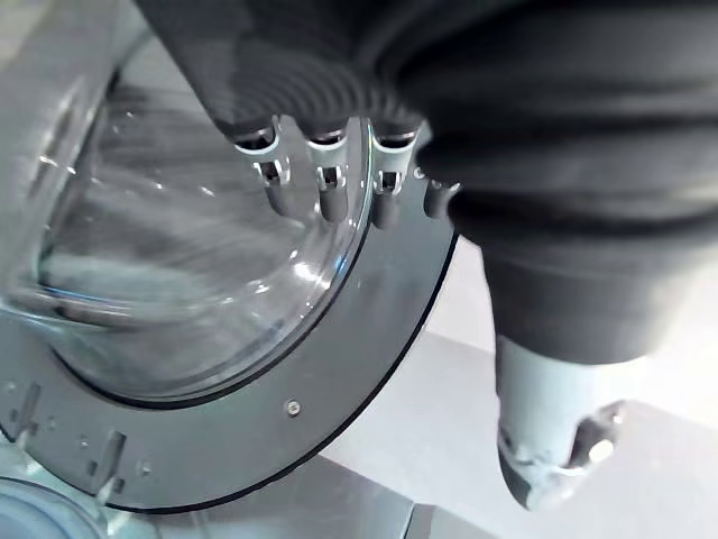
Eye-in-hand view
Would you say point [81, 74] or point [337, 40] is farther from the camera? Answer: When point [81, 74] and point [337, 40] are compared by camera distance, the farther is point [81, 74].
Taking depth into account, what's the distance between point [385, 168] and point [444, 213] in inches? Answer: Measured in 3D, the distance from point [385, 168] to point [444, 213] is 1.3 inches.
For this image, determine the depth of point [126, 225]. (in inches) Answer: The z-distance from the camera to point [126, 225] is 7.5 inches.
How far is point [444, 213] from me, looking through this camera in inches? Answer: Measured from the camera, point [444, 213] is 5.9 inches away.
What's the depth to point [147, 131] in inches? Answer: The distance from the camera to point [147, 131] is 5.5 inches.
Depth reading at point [385, 168] in inches? Answer: Looking through the camera, point [385, 168] is about 5.4 inches away.
Distance, point [228, 204] to point [147, 131] in inches? Answer: A straight line from point [228, 204] to point [147, 131] would be 1.7 inches long.
Guess how far point [228, 204] is from the lens. (in inches) Answer: Looking through the camera, point [228, 204] is about 5.7 inches away.
